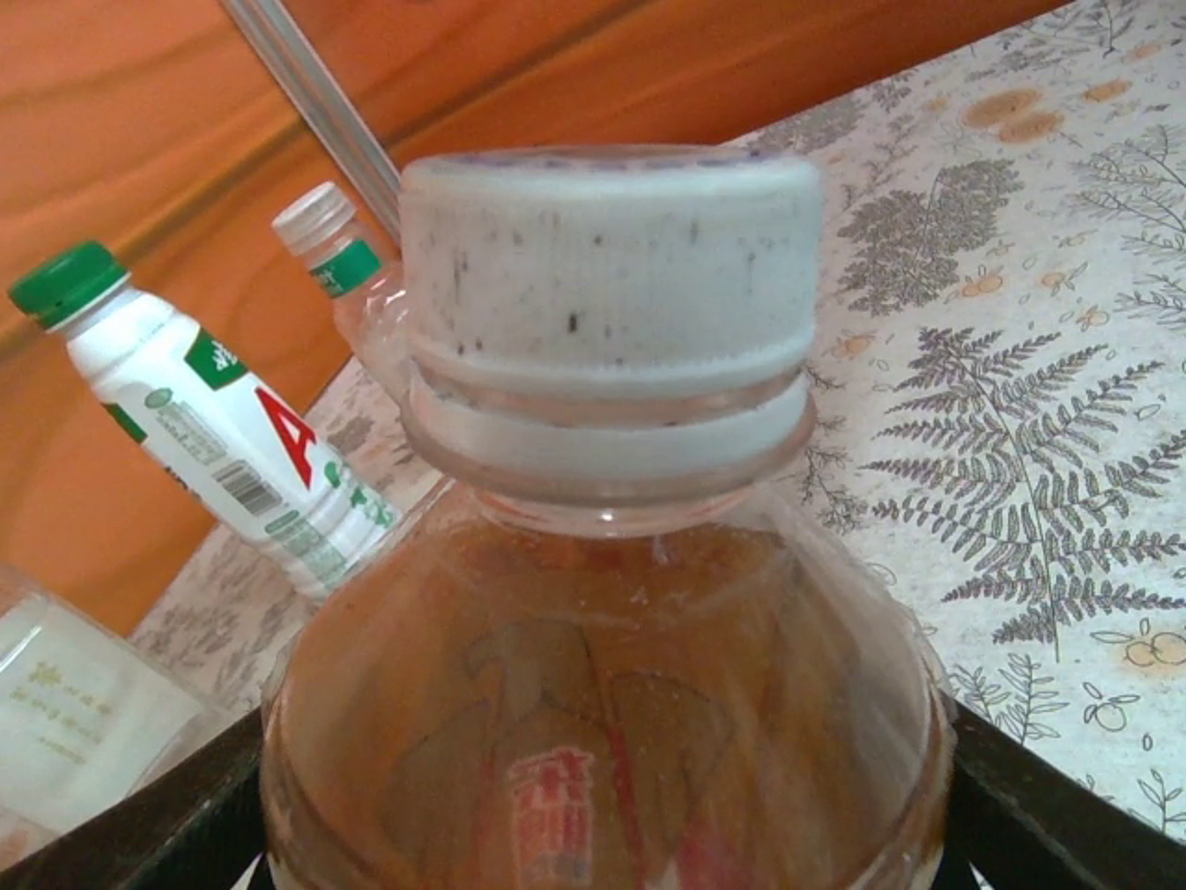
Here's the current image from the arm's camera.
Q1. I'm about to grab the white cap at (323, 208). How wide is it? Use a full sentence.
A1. The width across the white cap at (323, 208) works out to 2.2 cm.

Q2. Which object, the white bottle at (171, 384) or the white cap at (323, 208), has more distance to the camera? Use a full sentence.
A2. Of the white bottle at (171, 384) and the white cap at (323, 208), the more distant from the viewpoint is the white cap.

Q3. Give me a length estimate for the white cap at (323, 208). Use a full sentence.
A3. At full length, the white cap at (323, 208) measures close to 4.0 cm.

